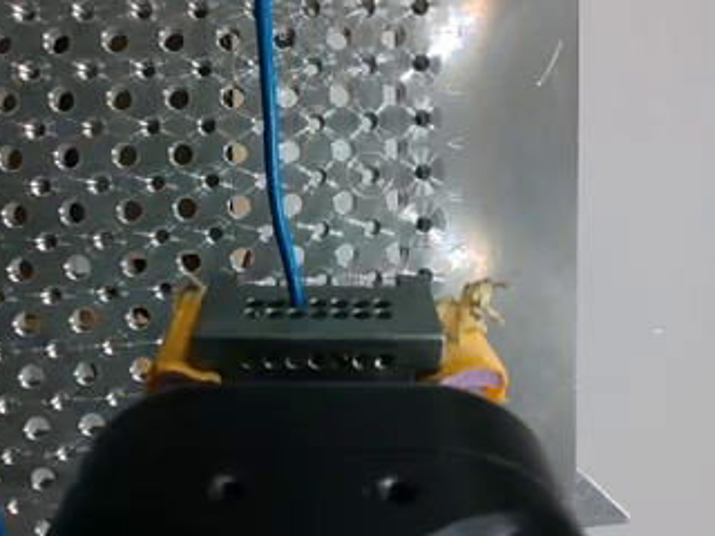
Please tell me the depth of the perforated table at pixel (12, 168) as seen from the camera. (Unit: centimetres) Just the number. 24
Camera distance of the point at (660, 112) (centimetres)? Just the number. 28
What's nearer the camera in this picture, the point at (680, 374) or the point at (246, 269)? point at (246, 269)
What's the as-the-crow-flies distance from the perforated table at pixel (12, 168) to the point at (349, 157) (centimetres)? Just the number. 12
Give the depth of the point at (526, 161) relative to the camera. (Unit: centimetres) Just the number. 27
